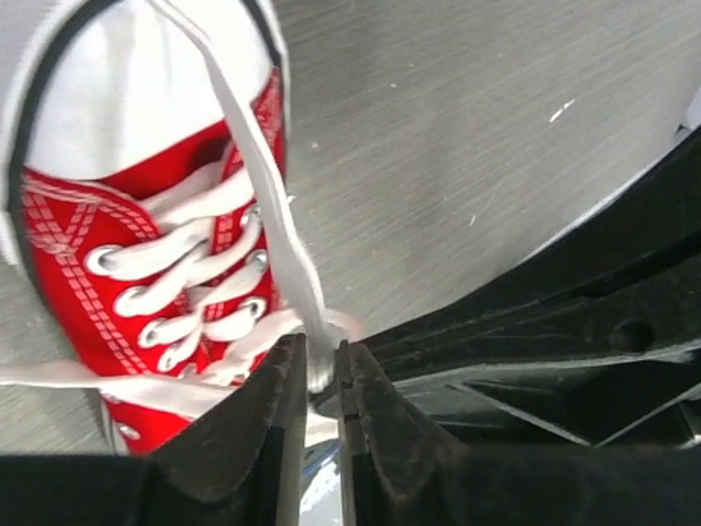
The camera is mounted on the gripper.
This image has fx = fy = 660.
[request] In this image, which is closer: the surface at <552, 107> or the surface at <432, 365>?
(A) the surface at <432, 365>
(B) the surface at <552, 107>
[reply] A
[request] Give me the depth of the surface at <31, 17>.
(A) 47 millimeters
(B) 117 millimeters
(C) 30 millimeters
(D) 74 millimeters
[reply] B
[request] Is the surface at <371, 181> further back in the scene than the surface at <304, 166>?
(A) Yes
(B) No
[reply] A
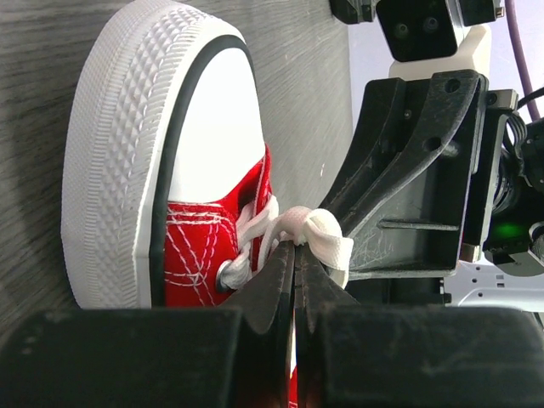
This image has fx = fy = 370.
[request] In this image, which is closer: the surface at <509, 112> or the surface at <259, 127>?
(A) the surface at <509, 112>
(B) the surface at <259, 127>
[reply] B
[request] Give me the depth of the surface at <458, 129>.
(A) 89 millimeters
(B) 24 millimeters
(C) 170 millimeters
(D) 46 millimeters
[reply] C
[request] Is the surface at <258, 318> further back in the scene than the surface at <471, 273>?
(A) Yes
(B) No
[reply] B
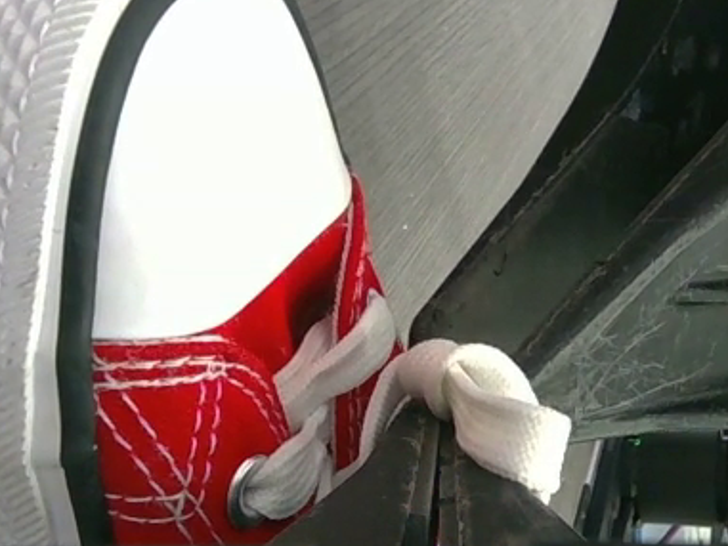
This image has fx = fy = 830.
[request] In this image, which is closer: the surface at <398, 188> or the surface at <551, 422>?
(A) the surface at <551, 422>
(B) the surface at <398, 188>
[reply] A
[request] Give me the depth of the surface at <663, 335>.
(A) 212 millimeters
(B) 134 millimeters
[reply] B
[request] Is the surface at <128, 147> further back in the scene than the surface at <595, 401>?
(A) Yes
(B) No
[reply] B
